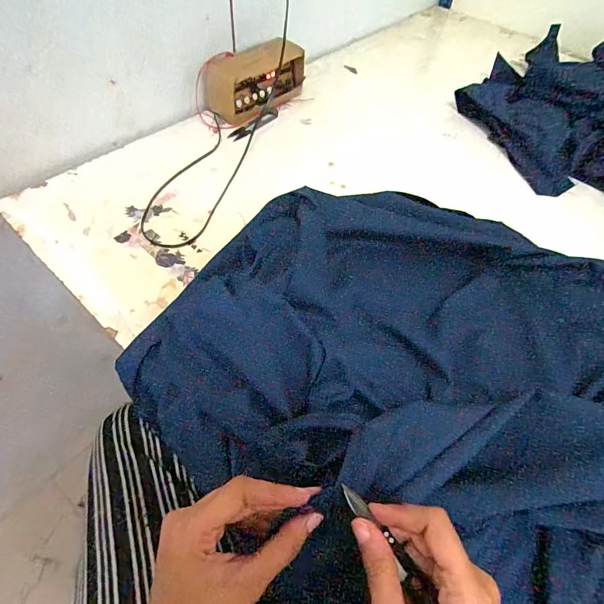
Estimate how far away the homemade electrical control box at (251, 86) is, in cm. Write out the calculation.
Edge pixels: (202, 98), (304, 69)
Physical size ~ 19.2 cm
Size in pixels = sqrt((304 - 202)**2 + (98 - 69)**2) = 106 px
Focal length ~ 370 px
Depth = focal length * physical size / size in pixels = 370 * 19.2 / 106 = 67.0 cm
